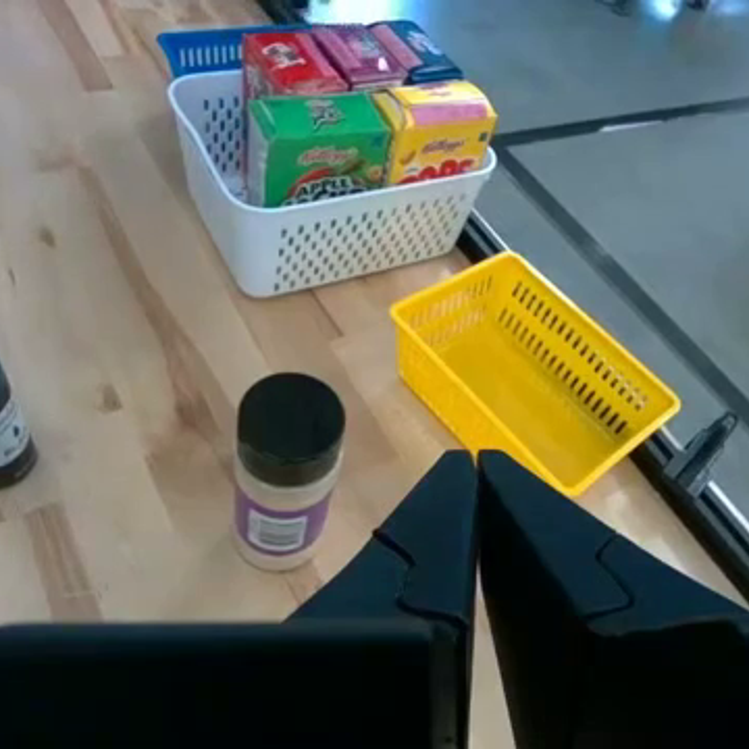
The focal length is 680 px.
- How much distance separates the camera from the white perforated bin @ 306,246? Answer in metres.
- 0.425m
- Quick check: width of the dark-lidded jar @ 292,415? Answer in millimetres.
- 44mm
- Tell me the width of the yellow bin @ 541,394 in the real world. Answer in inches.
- 4.5in
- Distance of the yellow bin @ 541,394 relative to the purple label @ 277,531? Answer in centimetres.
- 21.0cm
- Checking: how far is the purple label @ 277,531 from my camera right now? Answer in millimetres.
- 318mm
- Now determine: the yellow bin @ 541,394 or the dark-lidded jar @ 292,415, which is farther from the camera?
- the yellow bin
